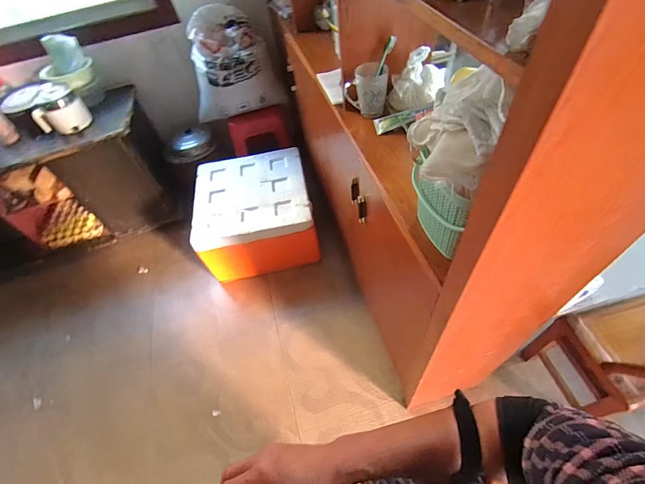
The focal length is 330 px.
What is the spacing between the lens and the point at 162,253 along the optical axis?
5.930ft

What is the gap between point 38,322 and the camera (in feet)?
5.374

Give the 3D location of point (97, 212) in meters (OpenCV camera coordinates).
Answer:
(-1.197, -0.155, 1.754)

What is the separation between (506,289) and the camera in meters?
0.614

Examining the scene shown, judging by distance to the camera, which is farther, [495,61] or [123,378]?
[123,378]

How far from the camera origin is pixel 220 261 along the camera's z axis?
1.662 metres

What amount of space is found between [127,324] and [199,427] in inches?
24.70

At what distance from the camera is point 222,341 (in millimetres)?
1528

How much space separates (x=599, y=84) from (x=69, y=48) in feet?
6.109

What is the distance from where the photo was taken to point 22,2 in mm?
1379

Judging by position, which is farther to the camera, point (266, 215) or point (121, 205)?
point (121, 205)

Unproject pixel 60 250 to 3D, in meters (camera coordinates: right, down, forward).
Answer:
(-1.501, 0.050, 1.890)

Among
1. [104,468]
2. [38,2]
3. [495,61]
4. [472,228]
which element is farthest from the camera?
[38,2]

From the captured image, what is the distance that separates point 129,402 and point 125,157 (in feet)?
3.494

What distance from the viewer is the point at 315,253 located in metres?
1.601

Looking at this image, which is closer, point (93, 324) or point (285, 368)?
point (285, 368)

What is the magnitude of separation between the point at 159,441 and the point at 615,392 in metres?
1.518

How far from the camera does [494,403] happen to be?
0.363 metres

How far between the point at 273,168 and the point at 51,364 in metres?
1.353

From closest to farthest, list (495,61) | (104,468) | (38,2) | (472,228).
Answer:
1. (495,61)
2. (472,228)
3. (104,468)
4. (38,2)

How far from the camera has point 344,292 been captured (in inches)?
64.26

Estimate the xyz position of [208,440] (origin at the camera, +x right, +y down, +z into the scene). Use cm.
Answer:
(-43.5, 76.0, 126.3)

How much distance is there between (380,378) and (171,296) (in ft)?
3.576
